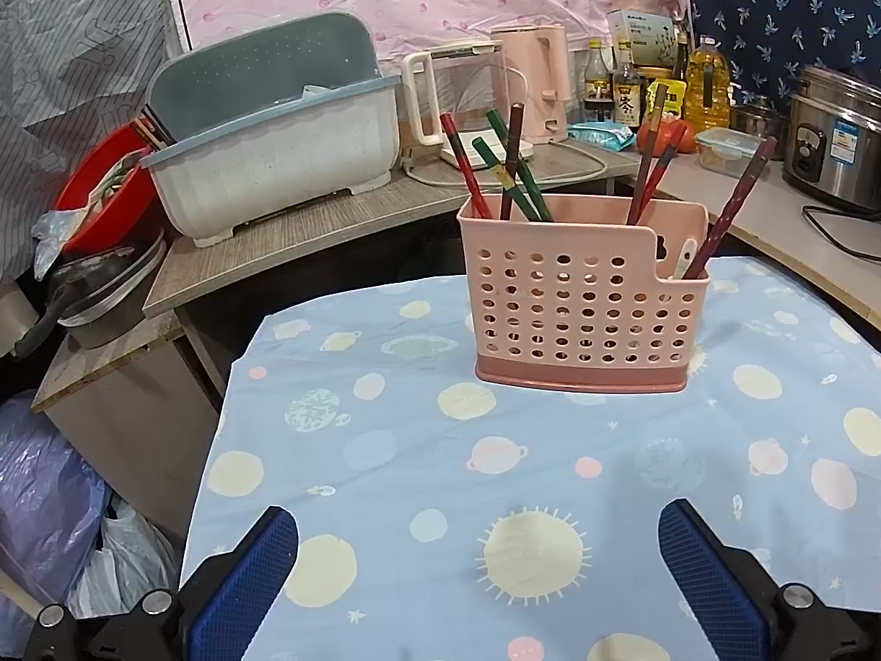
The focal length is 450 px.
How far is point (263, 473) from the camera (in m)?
0.323
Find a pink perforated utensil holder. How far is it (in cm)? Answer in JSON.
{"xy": [575, 302], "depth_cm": 31.6}
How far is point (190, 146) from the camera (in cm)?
45.4
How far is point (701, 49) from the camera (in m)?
0.682
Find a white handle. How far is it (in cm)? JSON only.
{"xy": [423, 58], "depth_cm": 59.0}
